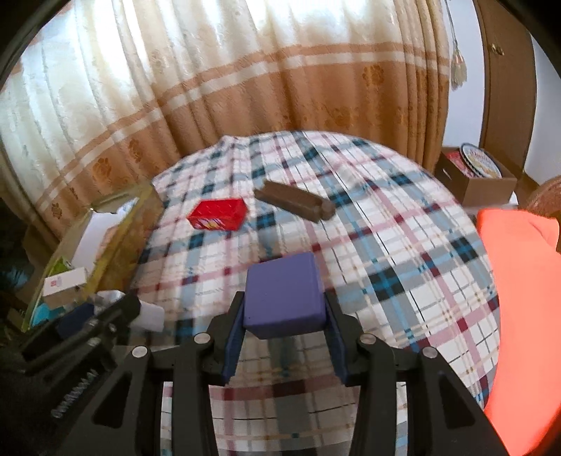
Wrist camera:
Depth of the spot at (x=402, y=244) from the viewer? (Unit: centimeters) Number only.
15.8

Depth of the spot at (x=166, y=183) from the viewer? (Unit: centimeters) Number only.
34.9

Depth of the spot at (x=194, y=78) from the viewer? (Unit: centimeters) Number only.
40.3

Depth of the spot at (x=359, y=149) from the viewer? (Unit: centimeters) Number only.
27.0

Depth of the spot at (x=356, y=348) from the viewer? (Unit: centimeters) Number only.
7.2

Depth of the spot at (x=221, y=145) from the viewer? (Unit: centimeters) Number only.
39.7

